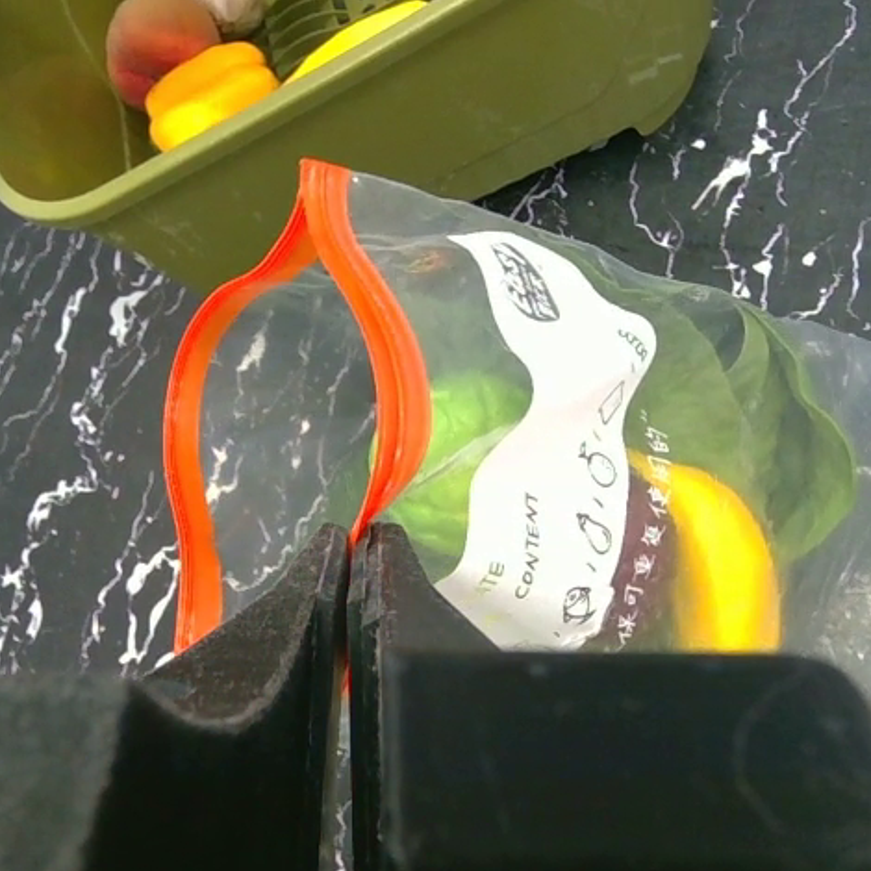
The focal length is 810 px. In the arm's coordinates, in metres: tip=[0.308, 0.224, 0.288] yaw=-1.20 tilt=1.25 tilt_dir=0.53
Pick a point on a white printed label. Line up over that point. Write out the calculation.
White printed label: at (530, 586)
Where the gripper would land: (620, 649)
Offset right in the image ≈ 0.023 m, after correcting for the viewing angle (in raw pixels, the point is left of the landing spot)
Offset up in the image ≈ -0.007 m, after correcting for the viewing angle (in raw pixels, the point is above the landing spot)
Image right, in the arm's axes = (cos(yaw), sin(yaw)) = (cos(-1.20), sin(-1.20)) = (0.362, -0.932)
Image up, in the arm's axes = (-sin(yaw), cos(yaw)) = (0.932, 0.362)
Move = offset right × image right + offset up × image up = 0.023 × (0.362, -0.932) + (-0.007) × (0.932, 0.362) = (0.002, -0.024) m
Goal = tip + move = (0.308, 0.224) + (0.002, -0.024) = (0.310, 0.200) m
Distance to move = √(0.002² + (-0.024)²) = 0.024 m
Lined up before the move (within 0.02 m)? 0.024 ≥ 0.02, so no
